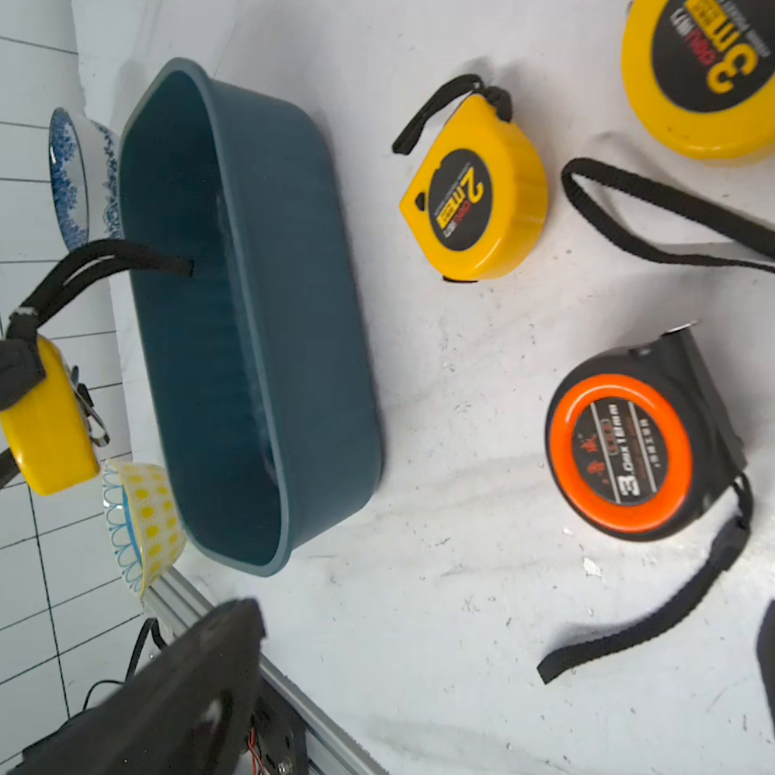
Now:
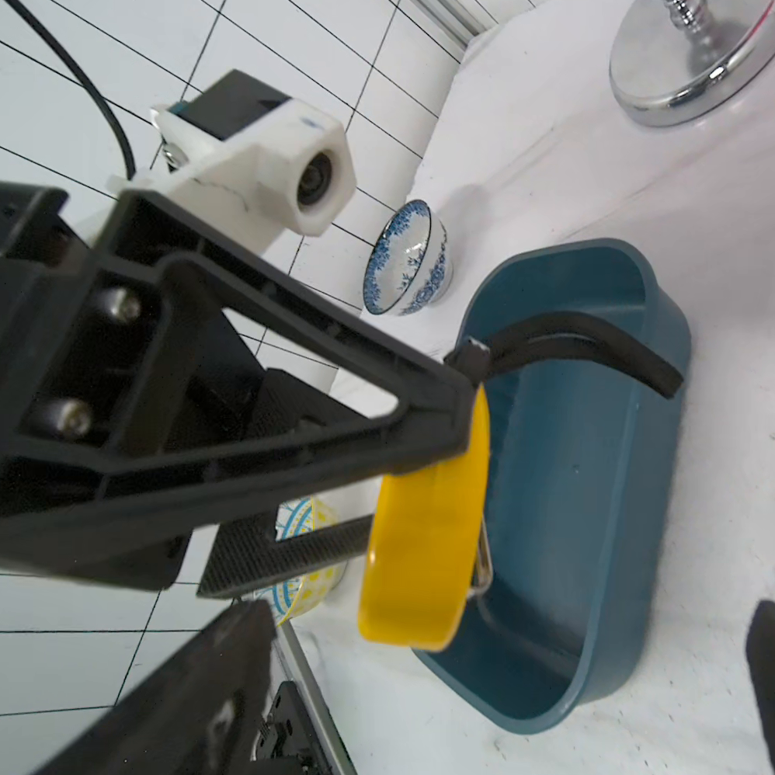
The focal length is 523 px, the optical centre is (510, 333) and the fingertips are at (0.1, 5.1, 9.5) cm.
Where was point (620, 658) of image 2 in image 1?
[344, 466]
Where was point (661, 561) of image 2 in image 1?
[373, 364]
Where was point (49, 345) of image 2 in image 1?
out of view
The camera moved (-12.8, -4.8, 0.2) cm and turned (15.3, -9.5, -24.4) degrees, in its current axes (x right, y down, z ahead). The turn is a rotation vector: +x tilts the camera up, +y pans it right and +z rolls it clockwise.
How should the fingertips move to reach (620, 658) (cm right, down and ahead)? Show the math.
Same point in image 1: (344, 466)
Lens distortion: small
With the camera's turn undone = (344, 466) rotated by (-15.3, 9.5, 24.4) degrees = (352, 545)
Disparity in x = 352 - 620 = -268 px
Pixels from centre = 352 - 510 = -158 px
Depth = (focal length × move right - pixels from centre × move ahead) / disparity = (523 × (-12.8) - (-158) × 0.2) / (-268) = (-6694.4 - (-31.6)) / (-268) = -6662.8 / (-268) = 24.9 cm
Right of the camera ≈ 5.2 cm
Down from the camera ≈ 14.4 cm
Offset = (right, down, depth) - fingertips = (5.2, 14.4, 24.9) - (0.1, 5.1, 9.5) = (5.1, 9.3, 15.4) cm
If I closed now, would that point be between the fingertips? no
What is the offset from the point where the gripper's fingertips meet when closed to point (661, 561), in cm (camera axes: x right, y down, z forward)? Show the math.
Same point in image 1: (373, 364)
Lens distortion: small
With the camera's turn undone = (373, 364) rotated by (-15.3, 9.5, 24.4) degrees = (427, 459)
Disparity in x = 427 - 661 = -234 px
Pixels from centre = 427 - 510 = -83 px
Depth = (focal length × move right - pixels from centre × move ahead) / disparity = (523 × (-12.8) - (-83) × 0.2) / (-234) = (-6694.4 - (-16.6)) / (-234) = -6677.8 / (-234) = 28.5 cm
Right of the camera ≈ 8.2 cm
Down from the camera ≈ 11.6 cm
Offset = (right, down, depth) - fingertips = (8.2, 11.6, 28.5) - (0.1, 5.1, 9.5) = (8.1, 6.5, 19.0) cm
If I closed now, would that point be between the fingertips? no
